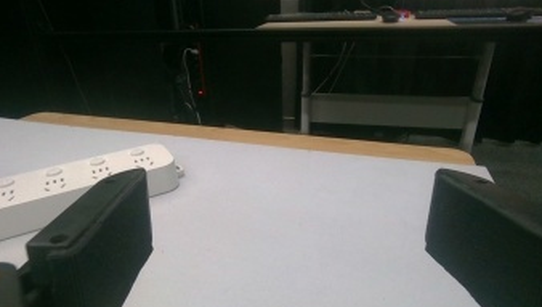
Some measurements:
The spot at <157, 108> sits 1.73 metres from the camera.
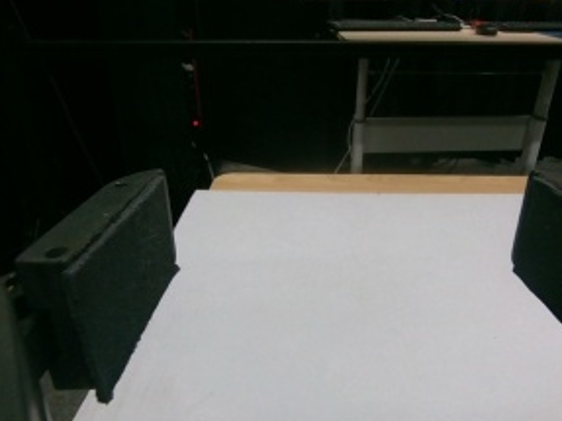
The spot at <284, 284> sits 0.33 metres from the camera.
